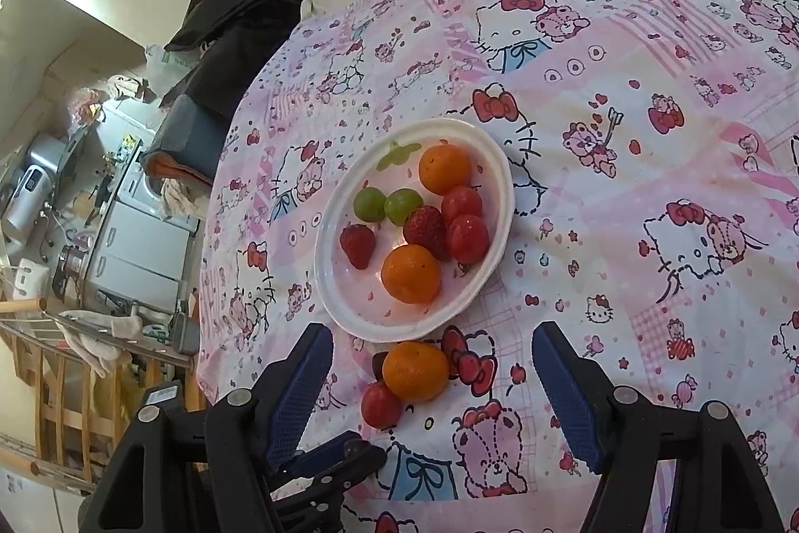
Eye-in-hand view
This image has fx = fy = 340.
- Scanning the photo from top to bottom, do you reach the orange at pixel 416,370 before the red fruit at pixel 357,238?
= no
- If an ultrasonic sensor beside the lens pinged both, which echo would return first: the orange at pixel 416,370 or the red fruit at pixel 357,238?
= the orange
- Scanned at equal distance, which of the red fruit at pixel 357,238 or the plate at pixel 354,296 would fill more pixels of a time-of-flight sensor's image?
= the plate
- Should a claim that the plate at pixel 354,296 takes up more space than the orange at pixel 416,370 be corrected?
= no
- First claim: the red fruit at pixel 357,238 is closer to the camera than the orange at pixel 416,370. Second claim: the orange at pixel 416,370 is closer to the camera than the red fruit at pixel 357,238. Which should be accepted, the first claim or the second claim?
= the second claim
